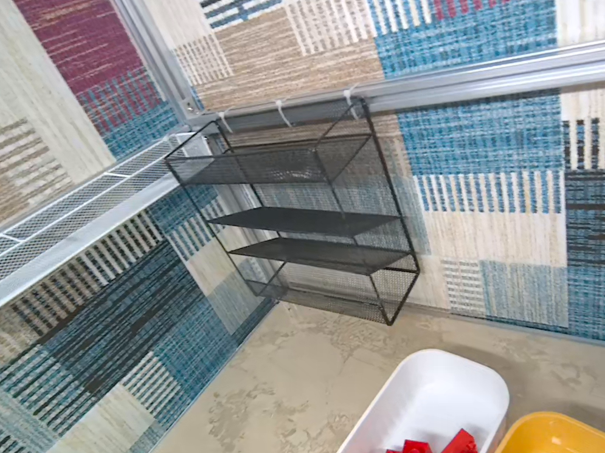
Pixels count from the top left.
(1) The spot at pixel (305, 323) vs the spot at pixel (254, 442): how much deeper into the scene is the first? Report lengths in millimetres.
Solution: About 188mm.
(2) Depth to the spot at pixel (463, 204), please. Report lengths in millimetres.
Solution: 589mm or so.
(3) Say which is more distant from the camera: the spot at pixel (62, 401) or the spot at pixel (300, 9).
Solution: The spot at pixel (62, 401).
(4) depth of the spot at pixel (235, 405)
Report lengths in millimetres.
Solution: It's about 737mm away.
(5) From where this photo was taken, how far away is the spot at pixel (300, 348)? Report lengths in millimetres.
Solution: Estimated at 787mm.
